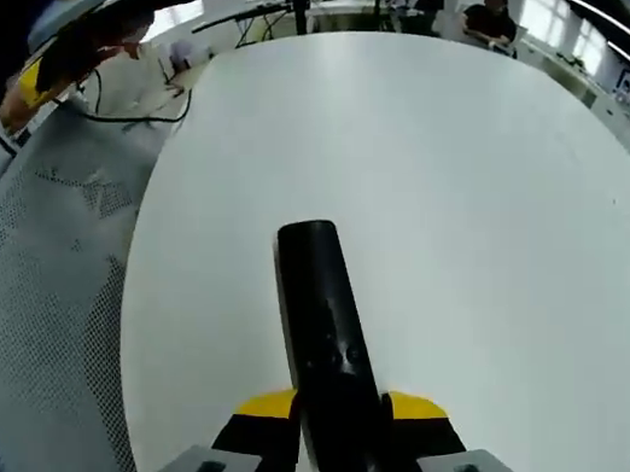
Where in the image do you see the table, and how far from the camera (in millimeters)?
[518,238], 156 millimeters

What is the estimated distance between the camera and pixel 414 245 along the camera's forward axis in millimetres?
161

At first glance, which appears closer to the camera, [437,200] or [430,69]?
[437,200]

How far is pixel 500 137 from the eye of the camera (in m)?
0.231

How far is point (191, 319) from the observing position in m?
0.148

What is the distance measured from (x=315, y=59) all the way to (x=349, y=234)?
384mm

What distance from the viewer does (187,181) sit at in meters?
0.222

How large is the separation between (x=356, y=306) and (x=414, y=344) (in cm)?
4.1

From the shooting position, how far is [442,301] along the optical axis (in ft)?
0.454

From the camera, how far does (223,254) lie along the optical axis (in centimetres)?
17.2

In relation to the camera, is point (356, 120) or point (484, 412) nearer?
point (484, 412)

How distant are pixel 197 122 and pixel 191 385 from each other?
304mm

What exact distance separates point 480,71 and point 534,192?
0.388 m

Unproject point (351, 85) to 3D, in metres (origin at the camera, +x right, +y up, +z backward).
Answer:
(0.044, 0.209, -0.303)

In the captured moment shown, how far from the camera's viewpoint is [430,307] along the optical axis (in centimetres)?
13.7

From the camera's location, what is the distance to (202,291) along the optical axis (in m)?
0.158

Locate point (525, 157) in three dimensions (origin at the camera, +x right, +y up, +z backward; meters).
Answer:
(0.238, 0.102, -0.211)

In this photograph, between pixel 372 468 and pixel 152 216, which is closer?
pixel 372 468
